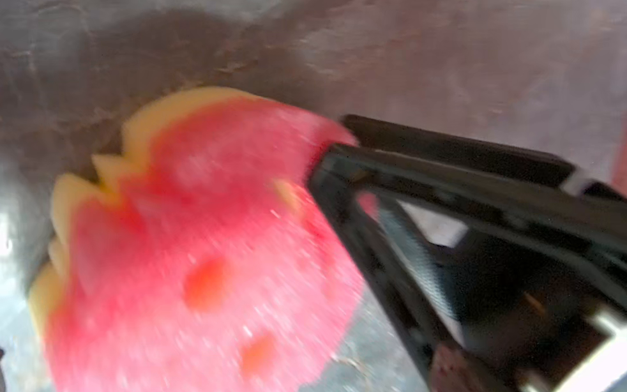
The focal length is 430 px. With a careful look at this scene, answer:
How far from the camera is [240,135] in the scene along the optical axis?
11.5cm

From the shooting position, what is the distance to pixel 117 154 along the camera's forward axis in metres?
0.119

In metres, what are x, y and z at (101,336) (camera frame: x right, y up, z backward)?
(-0.047, -0.029, -0.093)

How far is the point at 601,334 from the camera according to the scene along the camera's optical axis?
4.47 inches

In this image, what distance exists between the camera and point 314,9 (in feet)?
0.505

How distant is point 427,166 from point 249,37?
6.7cm

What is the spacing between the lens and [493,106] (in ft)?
0.907

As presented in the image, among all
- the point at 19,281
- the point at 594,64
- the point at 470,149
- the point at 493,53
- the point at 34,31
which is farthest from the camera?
the point at 594,64

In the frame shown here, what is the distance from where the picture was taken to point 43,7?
0.298 feet

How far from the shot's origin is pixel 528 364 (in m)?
0.122

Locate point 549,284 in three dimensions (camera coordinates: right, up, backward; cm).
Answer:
(5.4, -1.8, -12.2)

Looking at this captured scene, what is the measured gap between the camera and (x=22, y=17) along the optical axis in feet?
0.289

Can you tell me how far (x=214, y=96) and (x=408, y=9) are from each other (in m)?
0.107

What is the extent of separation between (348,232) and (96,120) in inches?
3.03

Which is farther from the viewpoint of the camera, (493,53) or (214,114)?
(493,53)

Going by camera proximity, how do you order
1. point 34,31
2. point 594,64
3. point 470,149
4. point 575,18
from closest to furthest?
point 34,31
point 470,149
point 575,18
point 594,64

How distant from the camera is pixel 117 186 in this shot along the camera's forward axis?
0.106 m

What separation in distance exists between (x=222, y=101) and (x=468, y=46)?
16.0 cm

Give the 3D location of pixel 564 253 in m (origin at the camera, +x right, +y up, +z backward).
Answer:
(0.053, -0.010, -0.113)

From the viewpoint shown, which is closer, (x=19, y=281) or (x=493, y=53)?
(x=19, y=281)

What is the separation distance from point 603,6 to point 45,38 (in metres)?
0.373

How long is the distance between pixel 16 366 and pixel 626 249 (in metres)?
0.155
